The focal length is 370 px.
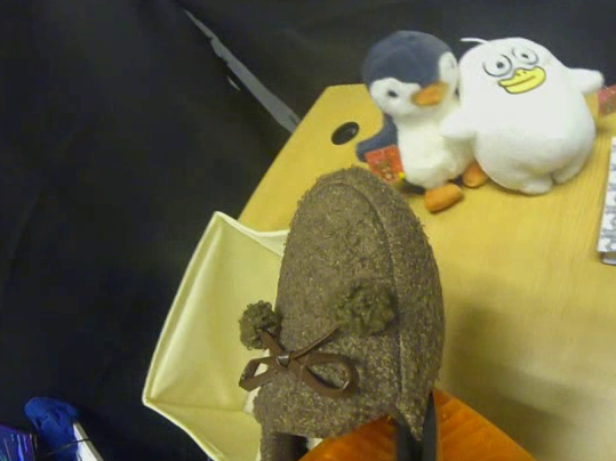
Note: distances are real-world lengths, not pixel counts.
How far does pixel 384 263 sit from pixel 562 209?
1.113ft

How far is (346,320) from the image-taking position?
12.2 centimetres

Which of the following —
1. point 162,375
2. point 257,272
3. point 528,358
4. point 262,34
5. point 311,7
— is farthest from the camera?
point 262,34

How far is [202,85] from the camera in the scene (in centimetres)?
90.8

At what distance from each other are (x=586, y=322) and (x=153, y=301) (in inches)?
40.22

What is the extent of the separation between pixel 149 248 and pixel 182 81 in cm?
49.4

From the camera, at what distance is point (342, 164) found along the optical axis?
0.62m

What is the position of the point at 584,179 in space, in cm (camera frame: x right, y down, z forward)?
(31.4, -7.4, 34.5)

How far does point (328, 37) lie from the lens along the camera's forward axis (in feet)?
2.29

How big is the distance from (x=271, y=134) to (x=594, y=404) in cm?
107.9

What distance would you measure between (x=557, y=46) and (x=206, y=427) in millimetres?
760

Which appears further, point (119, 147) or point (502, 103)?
point (119, 147)

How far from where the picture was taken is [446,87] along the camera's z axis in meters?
0.33

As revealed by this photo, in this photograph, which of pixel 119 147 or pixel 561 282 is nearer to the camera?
pixel 561 282

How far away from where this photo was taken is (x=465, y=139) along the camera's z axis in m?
0.36

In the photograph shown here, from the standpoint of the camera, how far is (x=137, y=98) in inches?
31.86

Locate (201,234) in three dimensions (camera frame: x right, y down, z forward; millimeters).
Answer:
(-310, 10, 1056)

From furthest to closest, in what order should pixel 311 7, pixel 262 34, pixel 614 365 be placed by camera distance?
pixel 262 34
pixel 311 7
pixel 614 365

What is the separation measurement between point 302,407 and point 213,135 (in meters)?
0.97

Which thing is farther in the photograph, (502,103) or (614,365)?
(502,103)

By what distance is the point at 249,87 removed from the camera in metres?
1.00

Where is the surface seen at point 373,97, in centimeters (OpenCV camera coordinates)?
(5.9, -15.7, 36.1)

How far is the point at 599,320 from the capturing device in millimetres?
269
